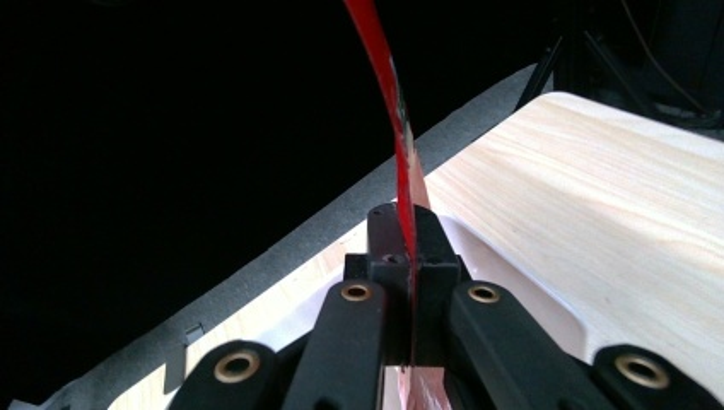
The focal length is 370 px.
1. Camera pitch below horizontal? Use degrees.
42°
